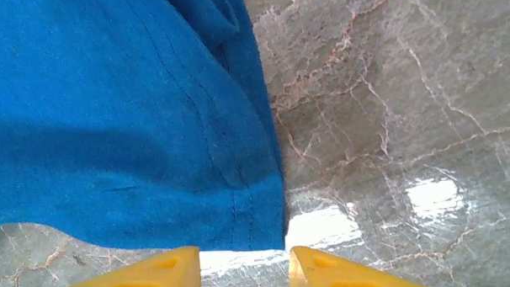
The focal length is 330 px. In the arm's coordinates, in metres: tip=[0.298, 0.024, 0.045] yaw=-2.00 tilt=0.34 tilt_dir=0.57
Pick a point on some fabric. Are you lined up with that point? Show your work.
Fabric: pixel (124, 134)
Spot straight below the gripper: (267, 213)
Error right in the image ~ -0.052 m
Error up in the image ~ 0.028 m
Image right, in the arm's axes = (cos(yaw), sin(yaw)) = (cos(-2.00), sin(-2.00)) = (-0.416, -0.909)
Image up, in the arm's axes = (-sin(yaw), cos(yaw)) = (0.909, -0.416)
Move = error right * image right + error up * image up = -0.052 * (-0.416, -0.909) + 0.028 * (0.909, -0.416) = (0.047, 0.036) m
New position = tip + move = (0.298, 0.024) + (0.047, 0.036) = (0.345, 0.060) m
Distance to move = sqrt(0.047**2 + 0.036**2) = 0.059 m
Lined up (within 0.02 m)? 0.059 >= 0.02, so no
